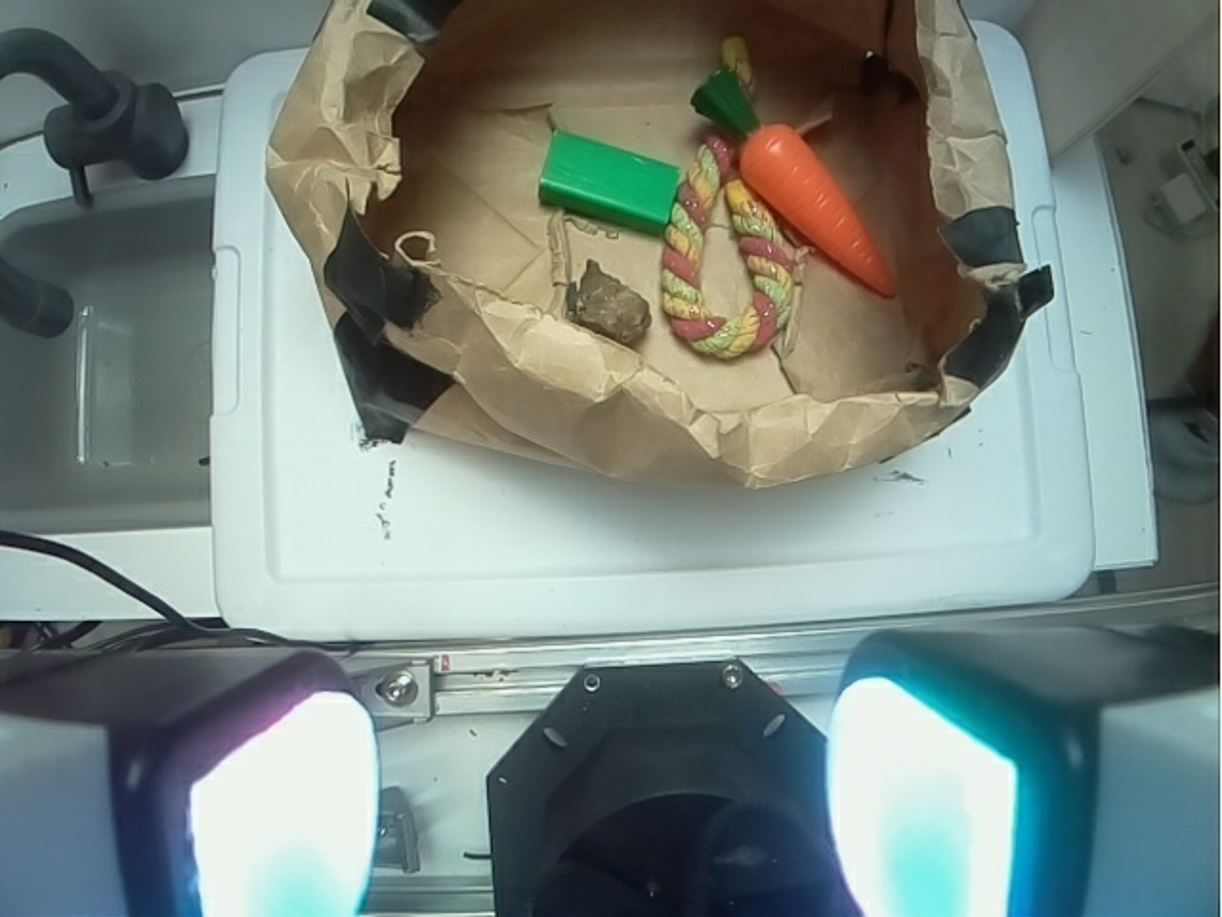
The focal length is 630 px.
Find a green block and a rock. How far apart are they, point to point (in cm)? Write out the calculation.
Green block: pixel (611, 178), depth ~ 28.3 cm
Rock: pixel (611, 300), depth ~ 27.0 cm
Gap in the image plane ~ 6.0 cm
Depth gap = 28.3 - 27.0 = 1.3 cm
Total distance = sqrt(gap in the image plane**2 + depth gap**2) = sqrt(6.0**2 + 1.3**2) = 6.1 cm
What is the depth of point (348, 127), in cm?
20.5
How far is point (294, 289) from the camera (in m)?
0.29
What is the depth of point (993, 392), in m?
0.28
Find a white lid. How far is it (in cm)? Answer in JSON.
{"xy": [631, 524], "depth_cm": 28.4}
